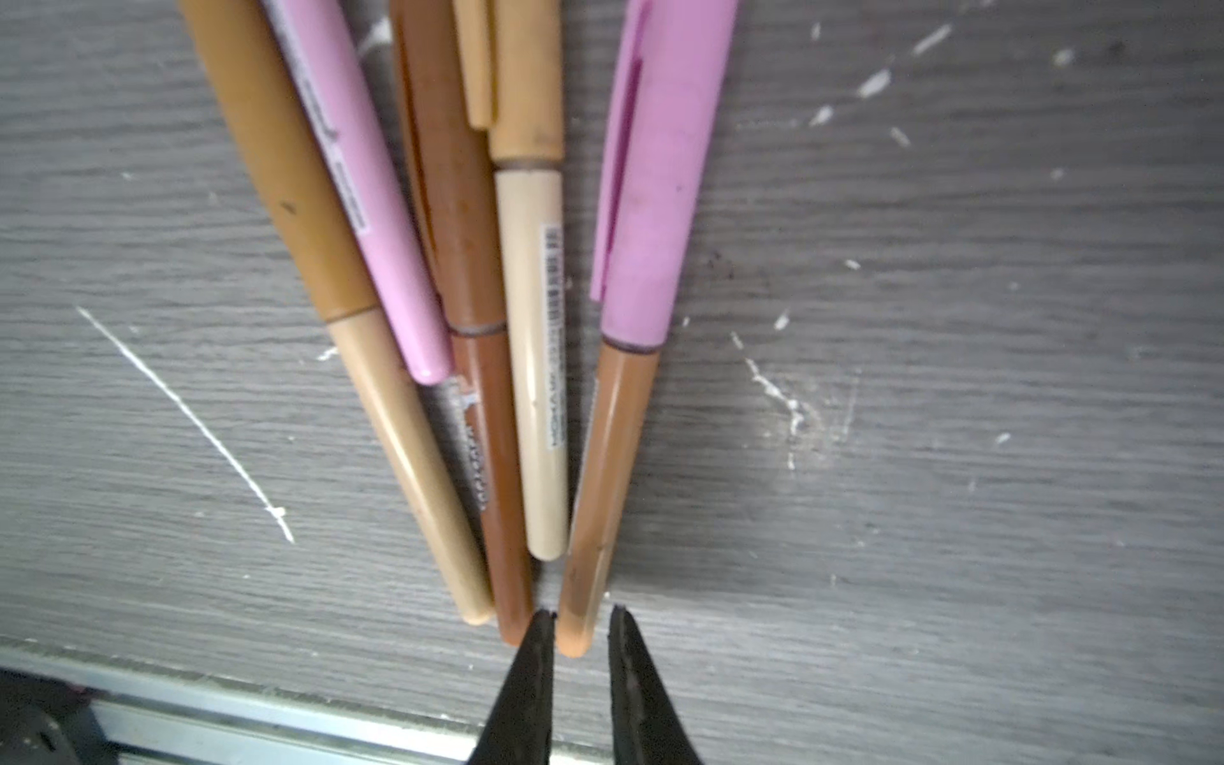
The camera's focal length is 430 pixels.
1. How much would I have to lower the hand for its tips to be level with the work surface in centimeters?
1.9 centimetres
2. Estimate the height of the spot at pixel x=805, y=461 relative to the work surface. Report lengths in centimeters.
0.0 centimetres
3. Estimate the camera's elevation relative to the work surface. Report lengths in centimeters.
8.9 centimetres
